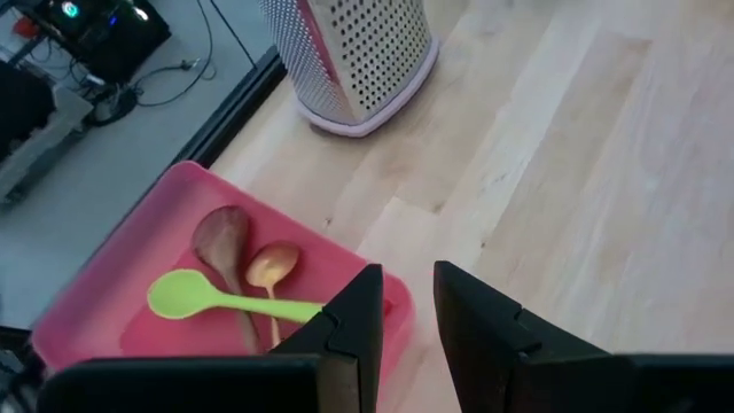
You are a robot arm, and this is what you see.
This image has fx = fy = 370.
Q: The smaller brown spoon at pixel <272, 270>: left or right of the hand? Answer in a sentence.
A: Measured against the claw, the smaller brown spoon at pixel <272, 270> lies left.
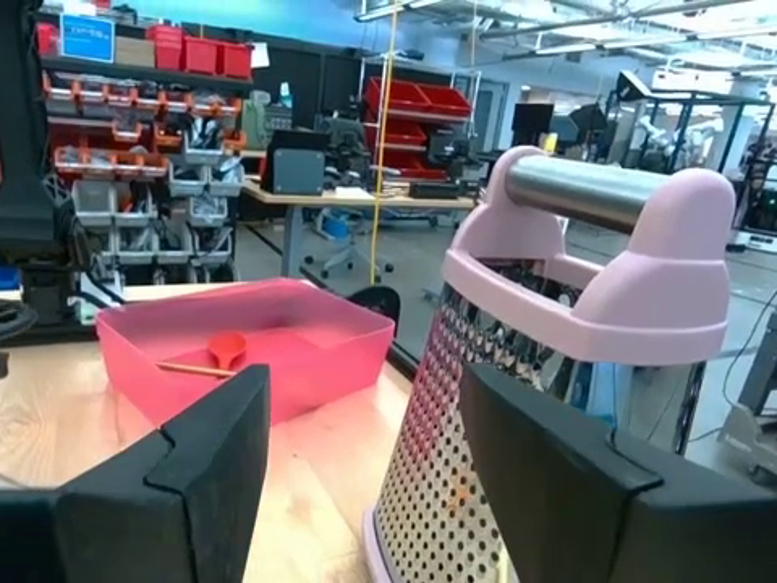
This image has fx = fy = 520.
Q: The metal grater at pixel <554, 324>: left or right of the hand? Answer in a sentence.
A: Measured against the claw, the metal grater at pixel <554, 324> lies right.
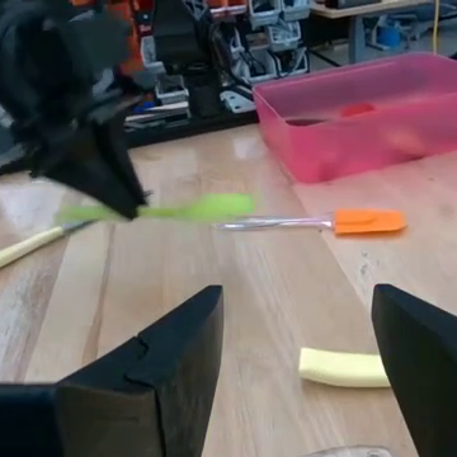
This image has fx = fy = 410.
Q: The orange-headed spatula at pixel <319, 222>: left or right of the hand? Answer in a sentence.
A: Measured against the claw, the orange-headed spatula at pixel <319, 222> lies right.
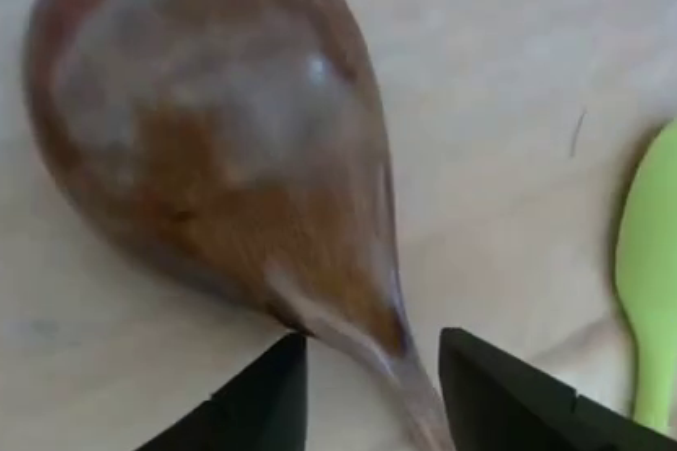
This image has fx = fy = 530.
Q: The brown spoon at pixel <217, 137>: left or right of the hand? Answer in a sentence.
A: Measured against the claw, the brown spoon at pixel <217, 137> lies left.
